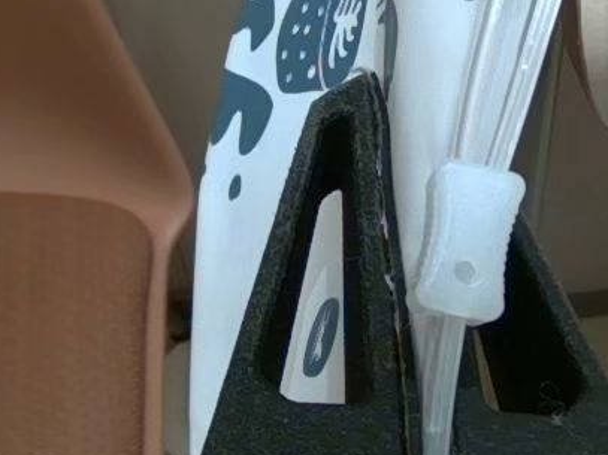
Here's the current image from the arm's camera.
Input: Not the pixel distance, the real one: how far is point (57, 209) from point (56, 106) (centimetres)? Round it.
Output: Around 7 centimetres
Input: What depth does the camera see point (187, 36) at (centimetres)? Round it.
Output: Around 83 centimetres
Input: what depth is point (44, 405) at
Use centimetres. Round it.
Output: Around 52 centimetres
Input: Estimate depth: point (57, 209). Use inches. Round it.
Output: Around 25 inches
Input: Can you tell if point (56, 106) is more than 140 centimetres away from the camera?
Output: No
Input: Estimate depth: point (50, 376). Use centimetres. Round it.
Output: Around 54 centimetres
